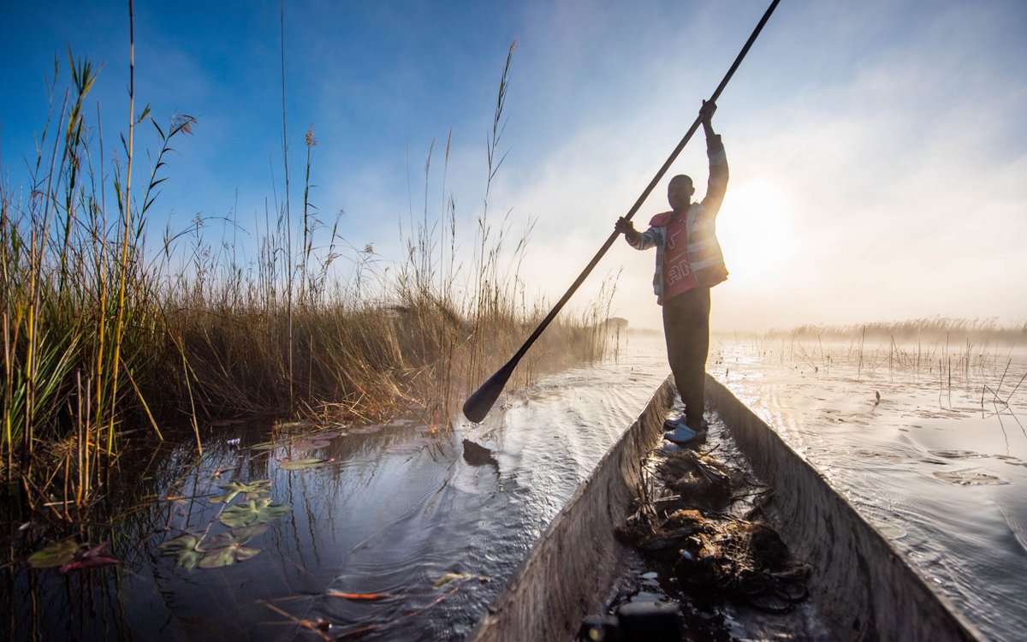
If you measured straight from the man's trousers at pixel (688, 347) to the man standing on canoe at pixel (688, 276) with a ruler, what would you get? 0.47 metres.
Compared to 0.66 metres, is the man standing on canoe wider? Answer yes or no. No.
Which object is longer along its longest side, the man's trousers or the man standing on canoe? The man standing on canoe.
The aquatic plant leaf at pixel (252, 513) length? 0.27 metres.
